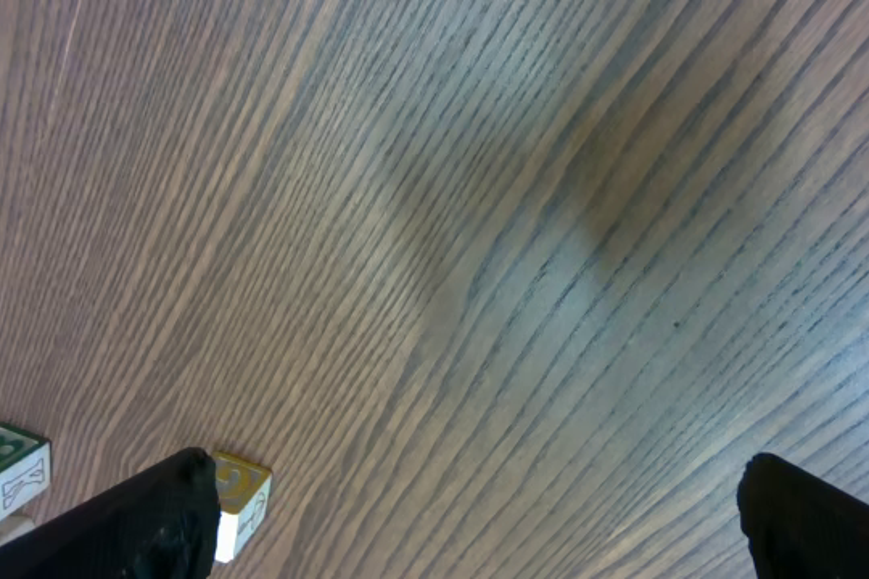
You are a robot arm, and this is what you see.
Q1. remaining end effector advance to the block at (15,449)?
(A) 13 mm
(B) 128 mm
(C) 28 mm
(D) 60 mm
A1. (B)

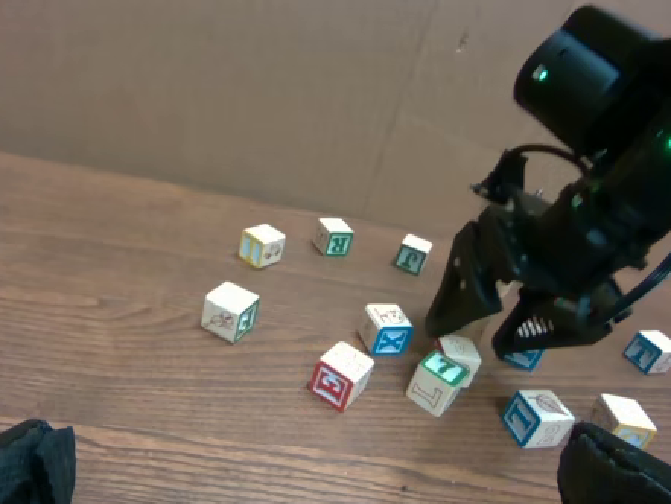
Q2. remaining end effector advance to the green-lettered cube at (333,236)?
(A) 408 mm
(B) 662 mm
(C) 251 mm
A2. (A)

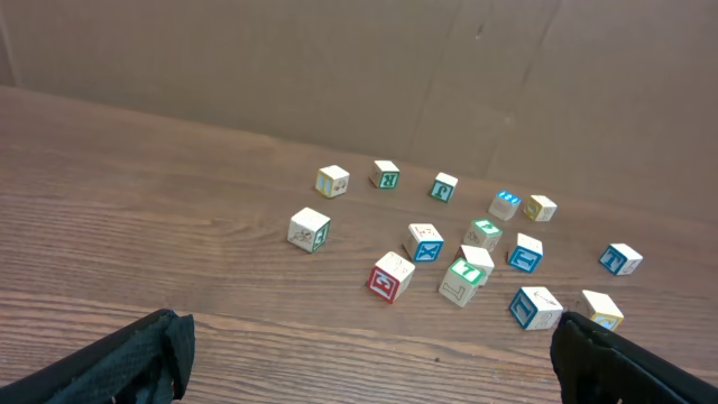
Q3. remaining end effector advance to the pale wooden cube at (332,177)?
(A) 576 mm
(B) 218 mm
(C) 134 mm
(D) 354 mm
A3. (D)

